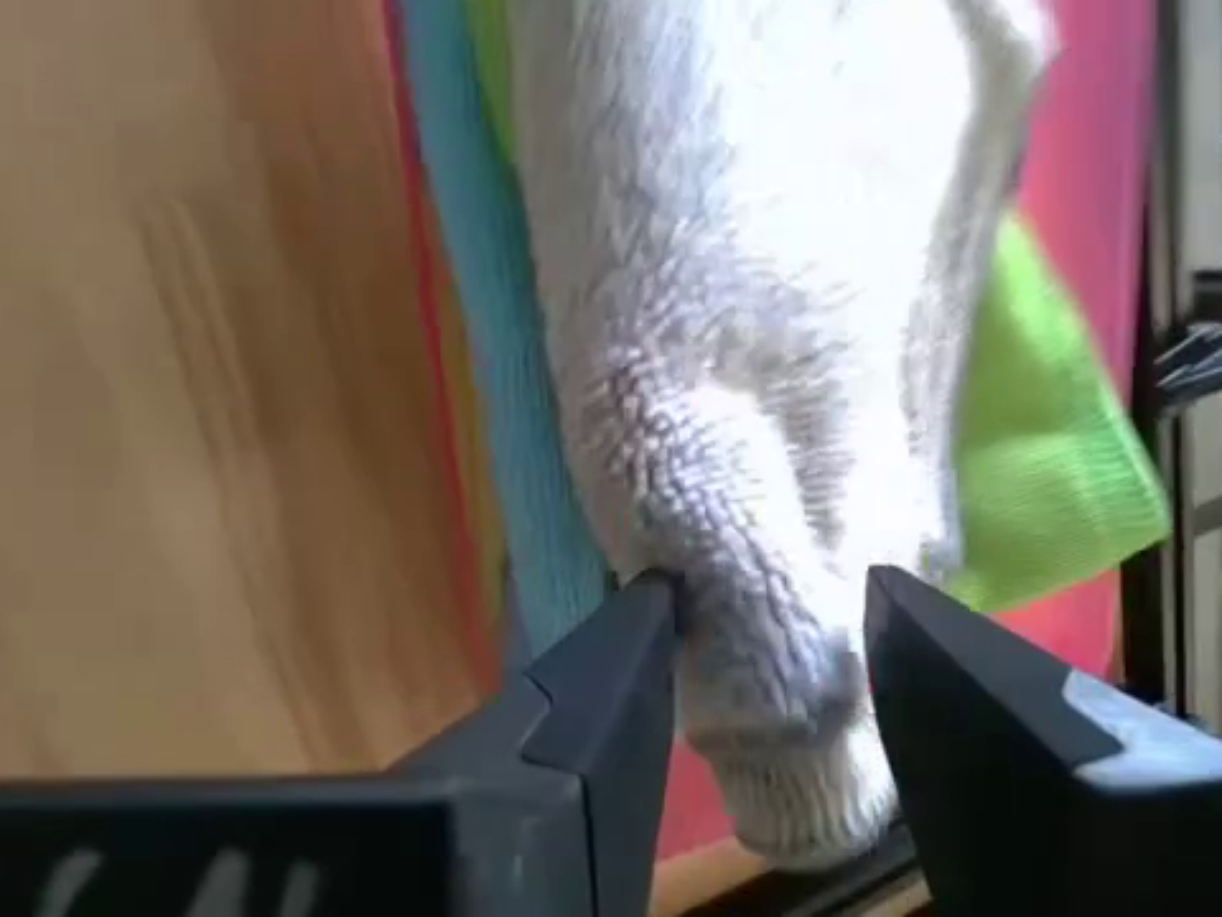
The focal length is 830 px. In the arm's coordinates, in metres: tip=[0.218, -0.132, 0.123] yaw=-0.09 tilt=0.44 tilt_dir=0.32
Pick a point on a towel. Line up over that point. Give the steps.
Towel: pixel (747, 676)
Going straight down, the gripper lands at: (775, 602)
Error right in the image ~ -0.006 m
Error up in the image ~ -0.008 m
Image right, in the arm's axes = (cos(yaw), sin(yaw)) = (cos(-0.09), sin(-0.09)) = (0.996, -0.090)
Image up, in the arm's axes = (-sin(yaw), cos(yaw)) = (0.090, 0.996)
Move = error right * image right + error up * image up = -0.006 * (0.996, -0.090) + (-0.008) * (0.090, 0.996) = (-0.007, -0.007) m
Target = tip + move = (0.218, -0.132) + (-0.007, -0.007) = (0.211, -0.139) m
Distance to move = sqrt((-0.007)**2 + (-0.007)**2) = 0.010 m
Lined up before moving (within 0.02 m)? 0.010 < 0.02, so yes
